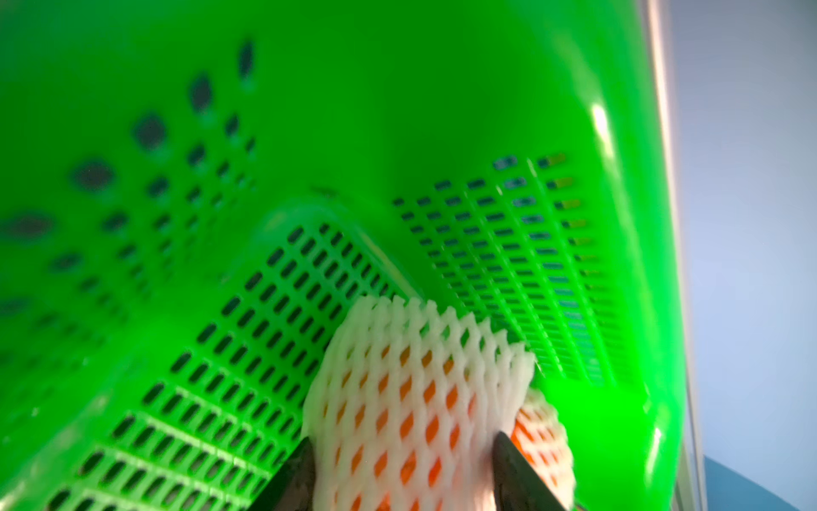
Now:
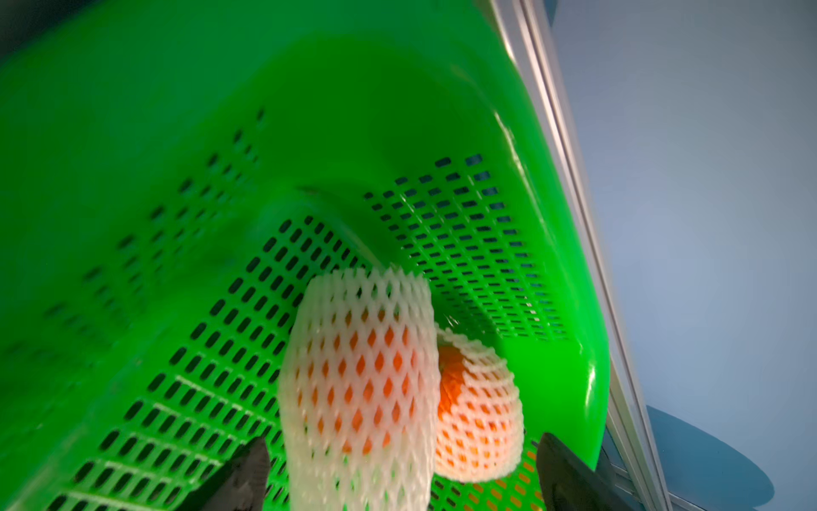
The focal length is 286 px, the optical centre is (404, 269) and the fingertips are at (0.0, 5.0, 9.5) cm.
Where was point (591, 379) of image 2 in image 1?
[656, 440]
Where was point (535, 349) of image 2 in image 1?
[587, 396]
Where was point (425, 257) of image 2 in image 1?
[462, 279]
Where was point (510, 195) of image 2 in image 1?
[592, 211]
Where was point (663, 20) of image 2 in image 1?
out of view
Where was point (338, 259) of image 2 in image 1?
[358, 277]
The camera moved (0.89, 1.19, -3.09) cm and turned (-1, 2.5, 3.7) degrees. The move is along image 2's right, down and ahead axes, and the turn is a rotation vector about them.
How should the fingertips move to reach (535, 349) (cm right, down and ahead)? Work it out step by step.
In image 1: (587, 396)
Lens distortion: small
With the camera's turn undone = (587, 396) rotated by (1, -2.5, -3.7) degrees = (576, 376)
Parallax in x = 576 - 535 = 41 px
Pixels from centre = 576 - 404 = 172 px
Depth = (focal length · move right - pixels from centre · move ahead) / parallax = (286 · 0.89 - 172 · (-3.09)) / 41 = (254.54 - (-531.48)) / 41 = 786.02 / 41 = 19.2 cm
Right of the camera ≈ 8.8 cm
Down from the camera ≈ 5.0 cm
Offset = (right, down, depth) - fingertips = (8.8, 5.0, 19.2) - (0.0, 5.0, 9.5) = (8.8, 0.0, 9.7) cm
Between the fingers? no
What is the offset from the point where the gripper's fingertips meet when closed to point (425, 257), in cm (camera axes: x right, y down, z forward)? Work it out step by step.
In image 1: (462, 279)
Lens distortion: small, but non-square pixels can throw off triangulation
Estimated depth ≈ 16.9 cm
Right of the camera = (x - centre x) · depth / focal length = (425 - 404) · 16.9 / 286 = 1.2 cm
Down from the camera = (y - centre y) · depth / focal length = (257 - 269) · 16.9 / 286 = -0.7 cm
Offset = (right, down, depth) - fingertips = (1.2, -0.7, 16.9) - (0.0, 5.0, 9.5) = (1.2, -5.7, 7.4) cm
Between the fingers? no
